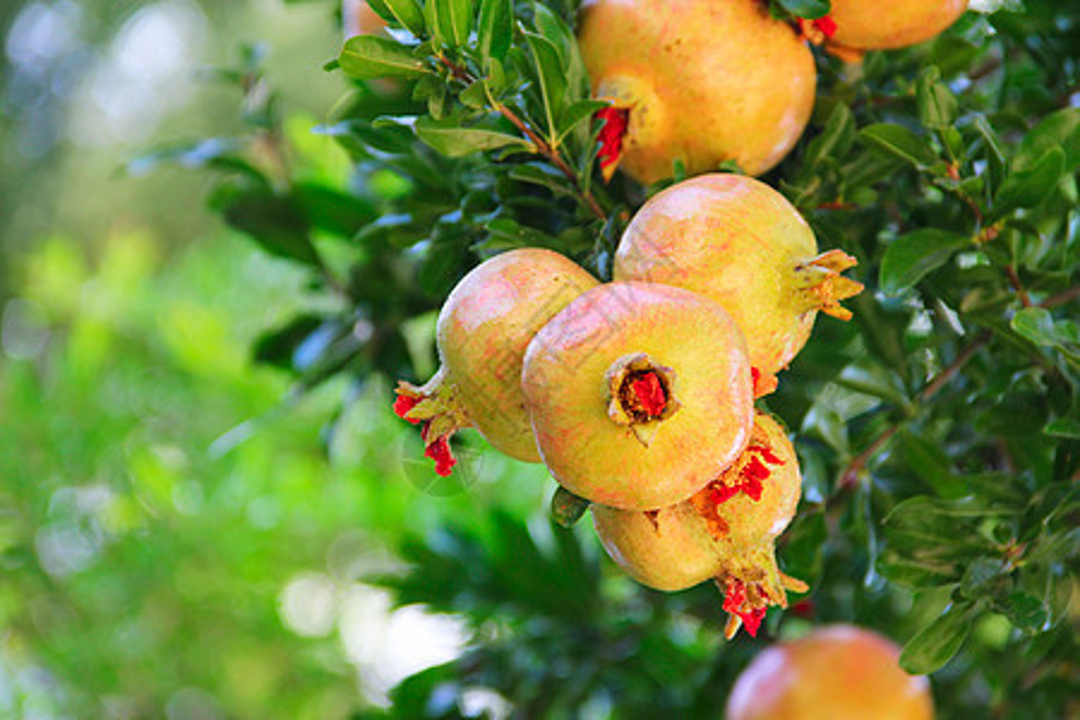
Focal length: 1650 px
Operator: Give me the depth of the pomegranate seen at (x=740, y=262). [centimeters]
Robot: Around 56.0 cm.
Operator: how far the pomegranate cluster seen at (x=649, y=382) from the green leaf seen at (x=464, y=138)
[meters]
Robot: Around 0.155 m.
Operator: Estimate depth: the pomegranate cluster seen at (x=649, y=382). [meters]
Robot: Around 0.517 m.
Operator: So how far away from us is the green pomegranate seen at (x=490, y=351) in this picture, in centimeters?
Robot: Around 55.5 cm.
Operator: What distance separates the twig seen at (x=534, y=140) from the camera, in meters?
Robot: Around 0.641 m.
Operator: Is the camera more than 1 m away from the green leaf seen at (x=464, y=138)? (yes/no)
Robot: No.
